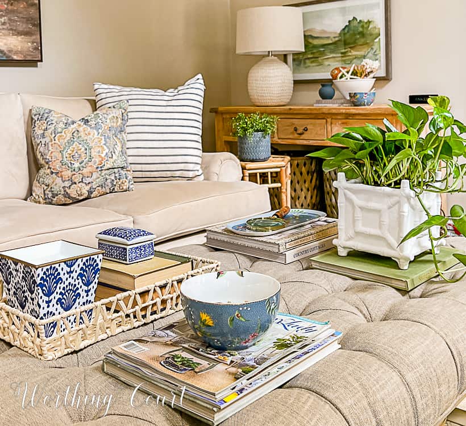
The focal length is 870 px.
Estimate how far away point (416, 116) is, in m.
1.952
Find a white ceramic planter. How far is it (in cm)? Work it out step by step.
Position in the image: (382, 220)
Edge pixels: (338, 211), (439, 230)
Apparent span = sqrt((439 - 338)^2 + (230 - 211)^2) = 103 px
Actual span ≈ 23.3 cm
Distance from the camera = focal length * actual span / apparent span = 870 * 23.3 / 103 = 196.8 cm
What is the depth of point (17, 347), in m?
1.657
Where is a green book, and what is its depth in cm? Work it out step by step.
Position in the image: (385, 267)
Edge pixels: (312, 265), (457, 263)
Apparent span = sqrt((457 - 312)^2 + (265 - 263)^2) = 145 px
Actual span ≈ 33.3 cm
Distance from the camera = focal length * actual span / apparent span = 870 * 33.3 / 145 = 199.8 cm
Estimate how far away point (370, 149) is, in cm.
195.3
